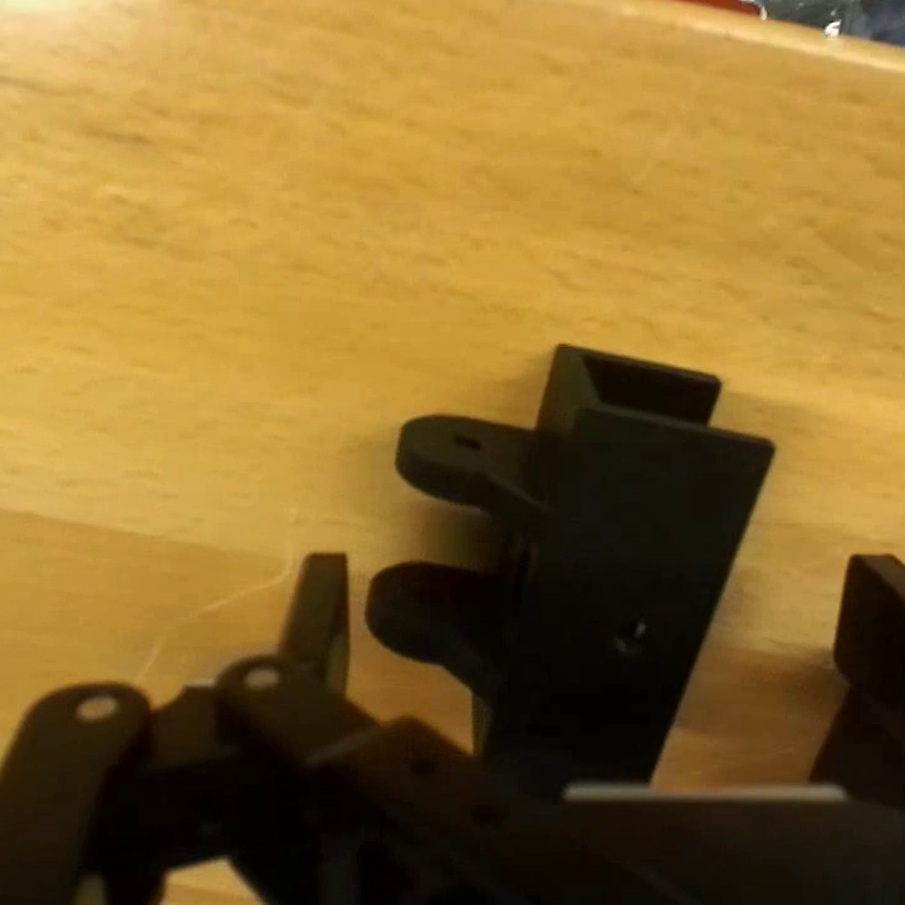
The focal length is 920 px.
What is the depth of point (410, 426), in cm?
16.9
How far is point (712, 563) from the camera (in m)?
0.148
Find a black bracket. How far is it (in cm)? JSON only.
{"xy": [617, 488], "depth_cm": 14.4}
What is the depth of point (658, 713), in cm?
16.0
